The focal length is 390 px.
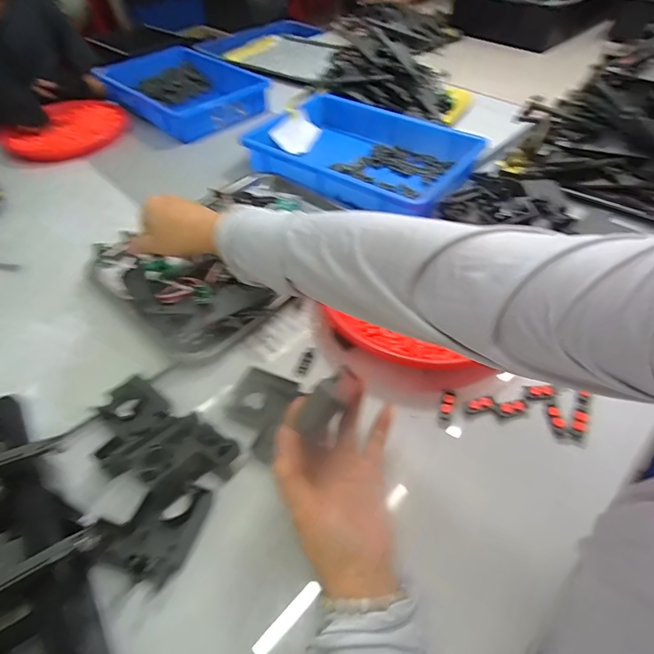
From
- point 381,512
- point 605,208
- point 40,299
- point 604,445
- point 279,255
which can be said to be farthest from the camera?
point 605,208

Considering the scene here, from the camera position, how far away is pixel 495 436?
386 millimetres

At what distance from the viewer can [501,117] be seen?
85.3 cm

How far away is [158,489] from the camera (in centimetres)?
34.6

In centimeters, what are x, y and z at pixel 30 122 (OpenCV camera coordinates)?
(-59.4, -41.0, 78.5)

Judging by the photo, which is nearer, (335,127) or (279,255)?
(279,255)

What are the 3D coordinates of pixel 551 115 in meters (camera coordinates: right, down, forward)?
(0.375, -0.353, 0.654)

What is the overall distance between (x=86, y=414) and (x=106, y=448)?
45 mm

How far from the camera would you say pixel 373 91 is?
79.1cm

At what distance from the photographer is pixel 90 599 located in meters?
0.301

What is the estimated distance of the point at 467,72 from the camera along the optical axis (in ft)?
3.784

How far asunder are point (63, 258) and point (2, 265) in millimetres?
77

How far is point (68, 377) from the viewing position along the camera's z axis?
0.452 meters

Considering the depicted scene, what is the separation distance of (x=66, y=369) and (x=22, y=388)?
0.158ft

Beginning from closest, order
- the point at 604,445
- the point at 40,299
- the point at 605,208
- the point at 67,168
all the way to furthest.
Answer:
the point at 604,445, the point at 40,299, the point at 605,208, the point at 67,168

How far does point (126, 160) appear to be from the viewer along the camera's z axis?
74.3 centimetres

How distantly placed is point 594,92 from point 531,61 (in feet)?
2.280

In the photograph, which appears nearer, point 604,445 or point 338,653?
point 338,653

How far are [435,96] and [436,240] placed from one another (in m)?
0.734

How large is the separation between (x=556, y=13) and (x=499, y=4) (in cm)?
16.5

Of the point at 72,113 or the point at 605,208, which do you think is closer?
the point at 605,208

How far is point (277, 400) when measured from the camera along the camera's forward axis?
1.358 feet

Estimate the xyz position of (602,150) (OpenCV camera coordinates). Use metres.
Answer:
(0.436, -0.279, 0.620)
